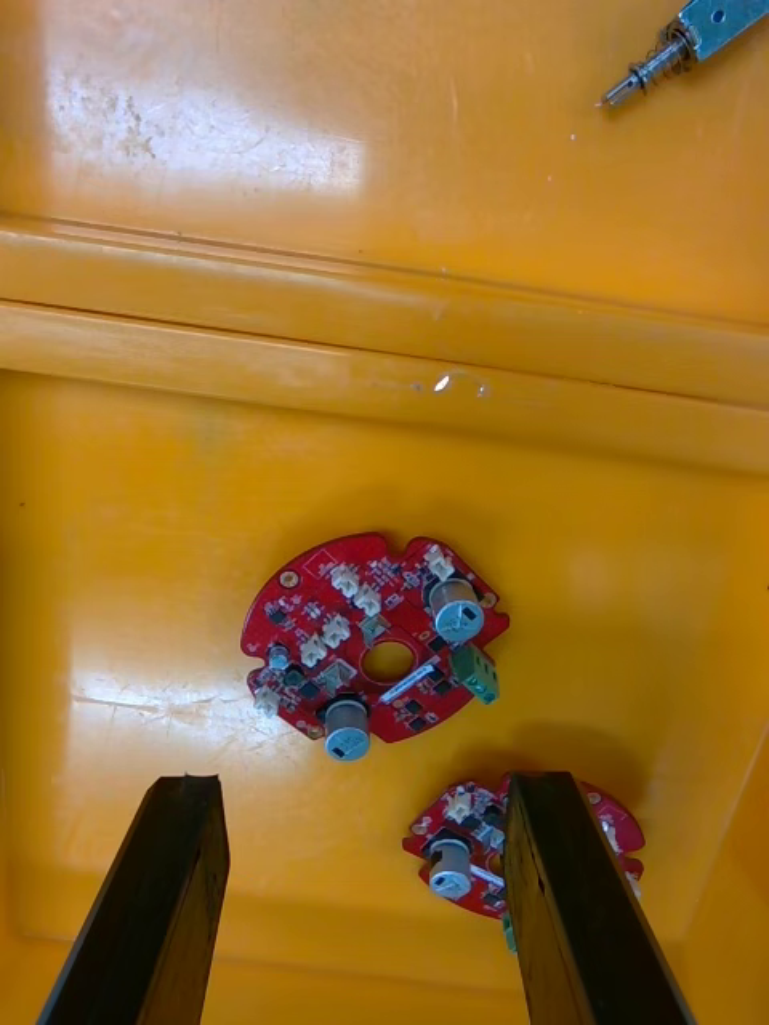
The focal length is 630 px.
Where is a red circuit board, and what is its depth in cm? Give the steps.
Position in the image: (303, 599)
Edge pixels: (244, 629), (486, 644)
Apparent size = √((486 - 244)² + (644 - 629)²) = 242 px
True size ≈ 8.6 cm
Distance from the camera = focal length × true size / apparent size = 630 × 8.6 / 242 = 22.4 cm
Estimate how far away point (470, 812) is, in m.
0.243
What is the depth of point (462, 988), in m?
0.292
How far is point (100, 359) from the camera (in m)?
0.144
